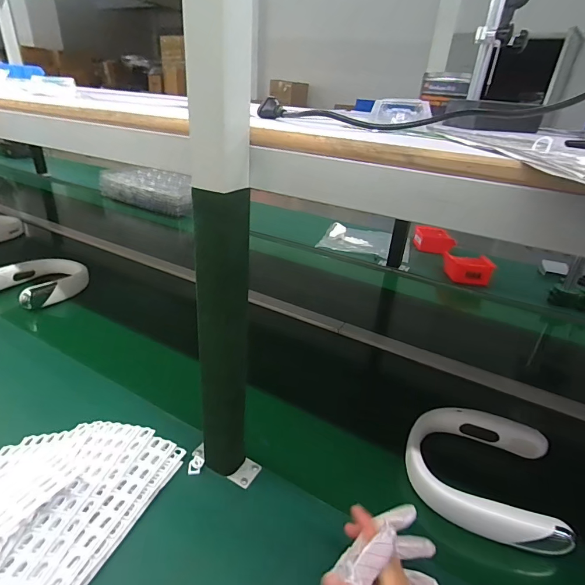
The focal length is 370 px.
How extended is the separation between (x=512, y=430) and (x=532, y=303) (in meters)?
0.679

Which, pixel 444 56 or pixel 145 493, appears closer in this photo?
pixel 145 493

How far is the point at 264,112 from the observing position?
1.727 feet

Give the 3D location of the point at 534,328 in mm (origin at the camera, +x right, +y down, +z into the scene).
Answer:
(770, 114, 1182)

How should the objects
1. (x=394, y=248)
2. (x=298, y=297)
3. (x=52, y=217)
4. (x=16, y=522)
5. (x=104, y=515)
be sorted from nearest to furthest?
(x=16, y=522) → (x=104, y=515) → (x=394, y=248) → (x=298, y=297) → (x=52, y=217)

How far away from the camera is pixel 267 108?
1.721 ft

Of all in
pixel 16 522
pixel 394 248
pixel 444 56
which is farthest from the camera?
pixel 394 248

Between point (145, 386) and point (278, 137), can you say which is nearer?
point (278, 137)

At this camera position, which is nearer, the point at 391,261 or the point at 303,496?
the point at 303,496

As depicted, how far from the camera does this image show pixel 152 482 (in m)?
0.494

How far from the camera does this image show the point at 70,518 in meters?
0.429

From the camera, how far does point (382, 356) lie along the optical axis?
126.8 centimetres

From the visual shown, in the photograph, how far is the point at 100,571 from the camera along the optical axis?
409 mm

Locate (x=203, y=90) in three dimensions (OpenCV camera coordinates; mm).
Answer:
(-75, -172, 315)

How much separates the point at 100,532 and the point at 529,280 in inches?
55.61

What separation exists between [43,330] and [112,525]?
2.063ft

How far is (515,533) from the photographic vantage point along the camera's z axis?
18.71 inches

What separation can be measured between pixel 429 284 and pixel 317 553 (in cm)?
98.4

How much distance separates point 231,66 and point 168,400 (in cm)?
63.6

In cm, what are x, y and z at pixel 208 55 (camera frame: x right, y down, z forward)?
(-6.7, -19.1, 29.8)

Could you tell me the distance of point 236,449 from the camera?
1.733 ft

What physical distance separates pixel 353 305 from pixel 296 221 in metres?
0.475

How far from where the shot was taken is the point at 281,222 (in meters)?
1.673
